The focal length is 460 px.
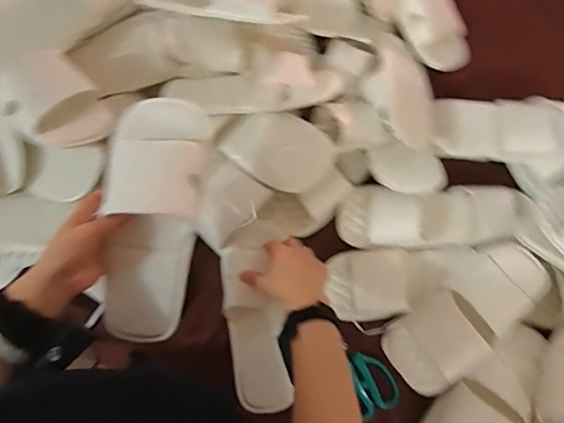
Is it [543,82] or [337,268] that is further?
[543,82]

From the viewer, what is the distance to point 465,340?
62.8cm

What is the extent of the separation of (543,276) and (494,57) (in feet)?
1.740

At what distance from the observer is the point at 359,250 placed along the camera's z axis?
722mm

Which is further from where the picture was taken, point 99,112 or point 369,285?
point 369,285

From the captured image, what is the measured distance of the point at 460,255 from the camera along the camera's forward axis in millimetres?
699

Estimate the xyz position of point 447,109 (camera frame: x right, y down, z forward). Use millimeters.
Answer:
(270, -166, 755)

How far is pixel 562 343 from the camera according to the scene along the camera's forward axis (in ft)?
2.046

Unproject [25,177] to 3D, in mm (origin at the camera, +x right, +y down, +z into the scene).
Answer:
(-363, -47, 651)

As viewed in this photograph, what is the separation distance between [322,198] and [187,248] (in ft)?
0.854

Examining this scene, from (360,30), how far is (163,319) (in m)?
0.620

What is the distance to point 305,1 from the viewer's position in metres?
0.840

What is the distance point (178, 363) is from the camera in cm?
70.0

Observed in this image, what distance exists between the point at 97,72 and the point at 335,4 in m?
0.435

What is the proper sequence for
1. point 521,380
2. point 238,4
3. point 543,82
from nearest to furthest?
point 521,380, point 238,4, point 543,82

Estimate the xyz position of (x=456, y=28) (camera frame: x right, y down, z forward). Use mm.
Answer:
(302, -316, 798)

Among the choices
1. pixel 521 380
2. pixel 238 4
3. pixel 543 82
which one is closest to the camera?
pixel 521 380

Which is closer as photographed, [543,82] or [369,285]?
[369,285]

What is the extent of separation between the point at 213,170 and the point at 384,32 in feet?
1.355

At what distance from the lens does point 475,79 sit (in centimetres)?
100.5

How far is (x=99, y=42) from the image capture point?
72.0 centimetres

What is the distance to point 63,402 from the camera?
671 mm

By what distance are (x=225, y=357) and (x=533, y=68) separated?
0.845 metres
